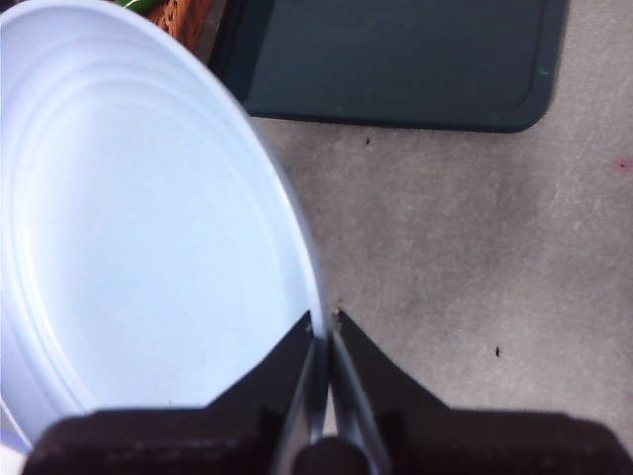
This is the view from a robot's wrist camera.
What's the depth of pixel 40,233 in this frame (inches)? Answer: 8 inches
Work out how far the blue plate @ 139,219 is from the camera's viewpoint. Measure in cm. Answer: 17 centimeters
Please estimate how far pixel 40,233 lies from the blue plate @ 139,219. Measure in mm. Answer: 59 millimeters
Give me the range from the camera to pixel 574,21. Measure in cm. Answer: 30 centimeters
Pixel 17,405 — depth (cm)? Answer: 20 centimeters
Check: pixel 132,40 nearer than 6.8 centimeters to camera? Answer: no
